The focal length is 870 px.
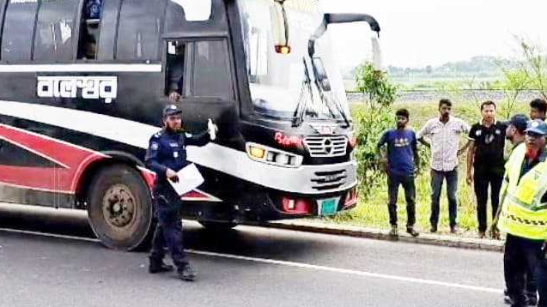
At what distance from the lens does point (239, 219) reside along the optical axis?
9.21 meters

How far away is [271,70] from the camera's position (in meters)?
9.24

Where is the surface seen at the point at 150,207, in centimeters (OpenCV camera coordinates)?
(-136, 60, 962)

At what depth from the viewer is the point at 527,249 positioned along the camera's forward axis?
22.5 feet

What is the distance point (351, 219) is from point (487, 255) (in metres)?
2.42

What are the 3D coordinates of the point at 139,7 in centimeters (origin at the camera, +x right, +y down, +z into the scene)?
(-151, -165, 974)

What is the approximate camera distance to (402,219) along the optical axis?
12202 millimetres

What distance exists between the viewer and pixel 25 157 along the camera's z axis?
10515mm

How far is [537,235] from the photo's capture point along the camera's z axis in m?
6.71

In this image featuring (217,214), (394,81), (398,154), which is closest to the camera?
(217,214)

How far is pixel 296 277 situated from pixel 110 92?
307cm

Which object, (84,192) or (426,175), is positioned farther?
(426,175)

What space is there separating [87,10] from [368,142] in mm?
5329

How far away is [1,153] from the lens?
10.7m

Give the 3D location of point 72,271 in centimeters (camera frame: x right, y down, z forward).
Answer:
(-202, 119, 874)

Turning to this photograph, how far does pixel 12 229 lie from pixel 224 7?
453 cm

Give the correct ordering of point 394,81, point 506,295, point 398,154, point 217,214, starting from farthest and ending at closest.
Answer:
point 394,81, point 398,154, point 217,214, point 506,295

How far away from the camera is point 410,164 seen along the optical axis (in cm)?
1090

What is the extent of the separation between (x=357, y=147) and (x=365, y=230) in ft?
8.69

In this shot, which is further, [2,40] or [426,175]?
[426,175]

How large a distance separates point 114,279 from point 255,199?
5.50 ft

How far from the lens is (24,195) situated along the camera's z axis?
10.5 metres

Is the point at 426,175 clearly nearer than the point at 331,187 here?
No
